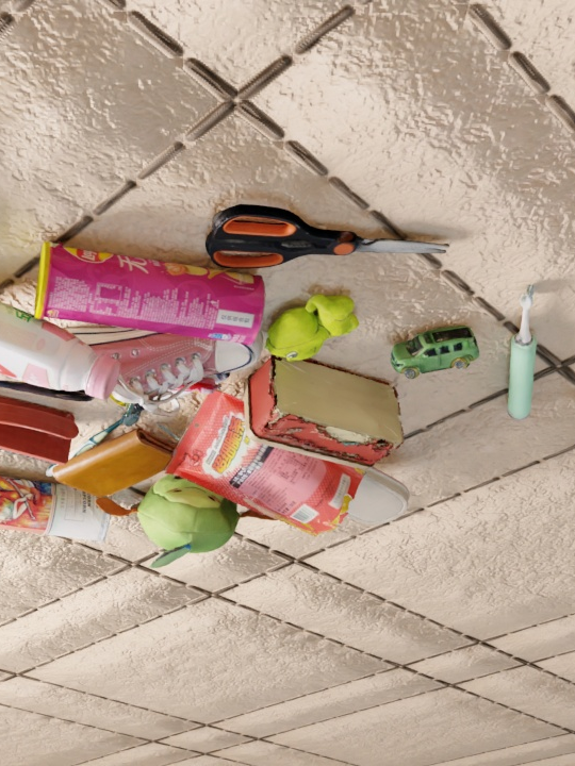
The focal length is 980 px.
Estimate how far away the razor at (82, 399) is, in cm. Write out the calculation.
Edge pixels: (19, 390), (141, 414)
True span across the view ≈ 13.8 cm
Span in pixels = √((141 − 19)² + (414 − 390)²) = 124 px
Depth = focal length × true span / span in pixels = 980 × 13.8 / 124 = 109.1 cm
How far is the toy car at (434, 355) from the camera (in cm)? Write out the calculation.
Edge pixels: (390, 361), (477, 343)
True span across the view ≈ 9.3 cm
Span in pixels = √((477 − 390)² + (361 − 343)²) = 89 px
Depth = focal length × true span / span in pixels = 980 × 9.3 / 89 = 102.4 cm
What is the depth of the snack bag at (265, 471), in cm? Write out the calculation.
Edge pixels: (185, 430), (350, 501)
True span across the view ≈ 20.6 cm
Span in pixels = √((350 − 185)² + (501 − 430)²) = 180 px
Depth = focal length × true span / span in pixels = 980 × 20.6 / 180 = 112.2 cm
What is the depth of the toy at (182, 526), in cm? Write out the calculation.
Edge pixels: (97, 501), (265, 518)
True span across the view ≈ 20.8 cm
Span in pixels = √((265 − 97)² + (518 − 501)²) = 169 px
Depth = focal length × true span / span in pixels = 980 × 20.8 / 169 = 120.6 cm
